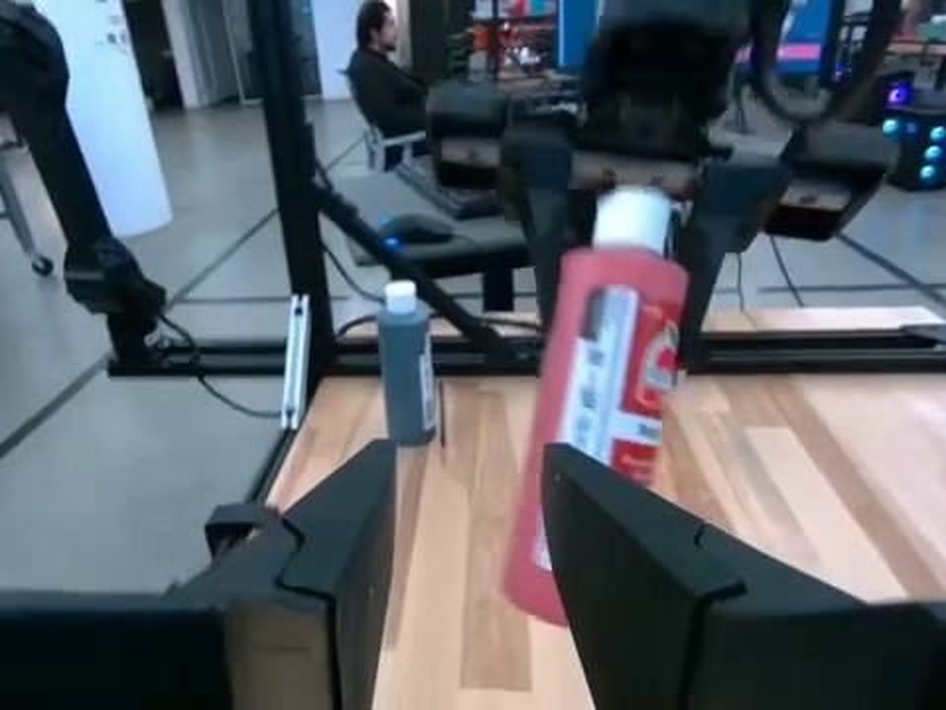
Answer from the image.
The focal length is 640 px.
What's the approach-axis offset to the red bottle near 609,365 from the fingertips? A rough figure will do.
13 centimetres

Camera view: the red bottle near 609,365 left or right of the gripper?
right

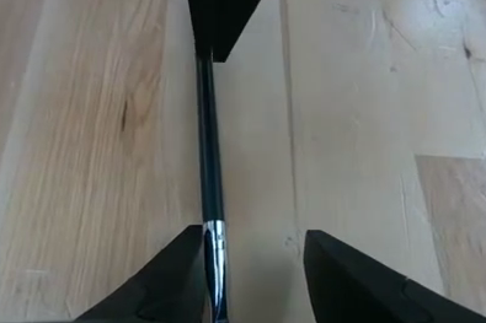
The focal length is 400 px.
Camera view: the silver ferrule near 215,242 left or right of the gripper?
left

